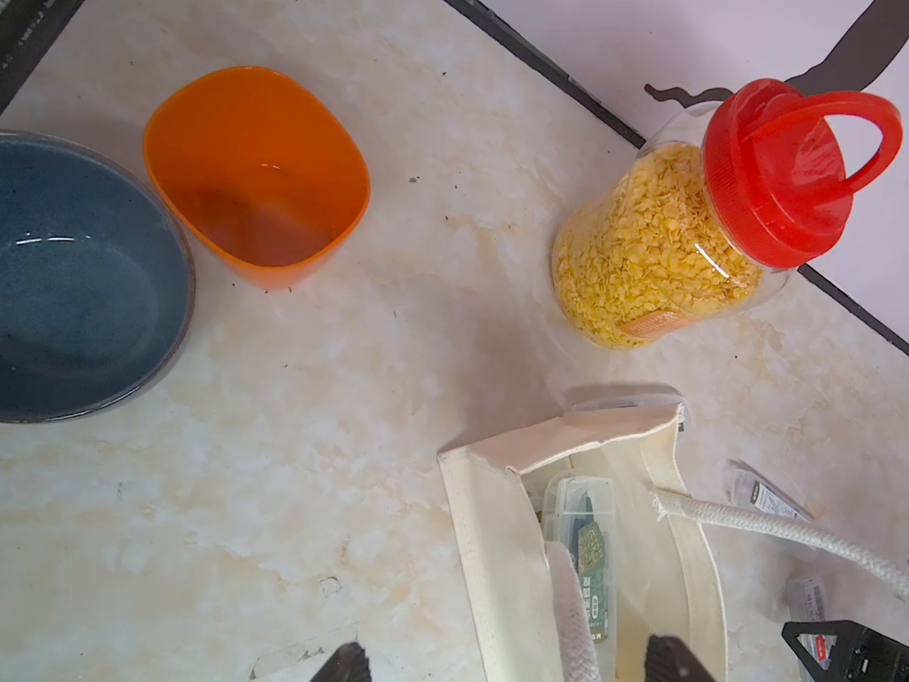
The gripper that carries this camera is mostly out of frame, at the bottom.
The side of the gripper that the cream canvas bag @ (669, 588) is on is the right.
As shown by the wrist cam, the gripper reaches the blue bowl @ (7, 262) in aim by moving up.
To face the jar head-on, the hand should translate 13.6cm right and 6.3cm up.
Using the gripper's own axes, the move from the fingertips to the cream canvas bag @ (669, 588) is 11.7cm right, 16.7cm down and 17.8cm forward.
